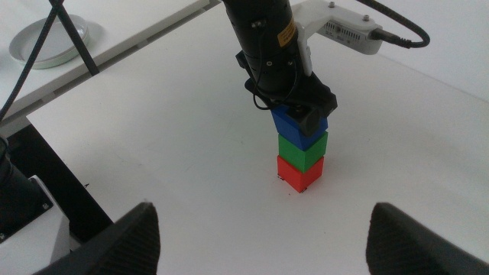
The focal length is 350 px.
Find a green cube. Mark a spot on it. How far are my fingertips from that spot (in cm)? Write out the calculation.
Where the fingertips would meet: pixel (263, 228), depth ≈ 11.9 cm
Green cube: pixel (302, 159), depth ≈ 46.5 cm
Forward = object depth - fingertip depth = 46.5 - 11.9 = 34.6 cm
Right of the fingertips ≈ 7.2 cm
Down from the fingertips ≈ -0.1 cm
Distance = sqrt(forward^2 + right^2 + down^2) = sqrt(34.6^2 + 7.2^2 + (-0.1)^2) = 35.3 cm
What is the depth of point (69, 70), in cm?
75.8
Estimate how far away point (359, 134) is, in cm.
59.1
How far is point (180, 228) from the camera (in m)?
0.515
